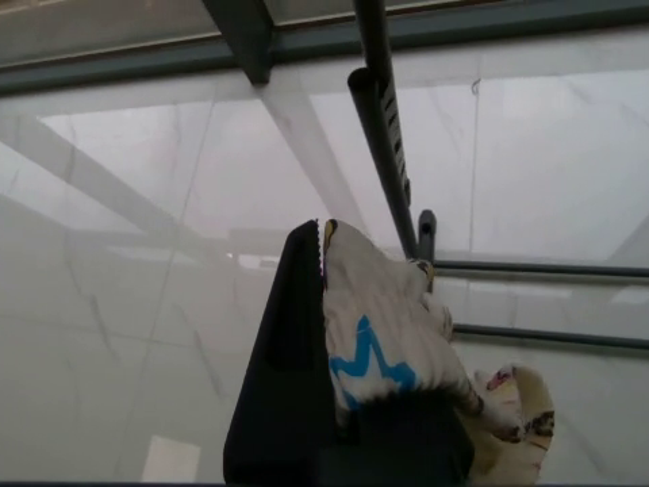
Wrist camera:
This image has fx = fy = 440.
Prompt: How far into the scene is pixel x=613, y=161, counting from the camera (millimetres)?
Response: approx. 1053 mm

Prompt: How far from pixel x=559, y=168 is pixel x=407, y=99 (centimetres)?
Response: approx. 41.7 cm

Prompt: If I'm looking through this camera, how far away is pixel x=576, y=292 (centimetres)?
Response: approx. 97.9 cm

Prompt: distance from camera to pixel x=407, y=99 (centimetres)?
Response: approx. 123.3 cm

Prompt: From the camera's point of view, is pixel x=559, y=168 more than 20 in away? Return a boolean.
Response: true

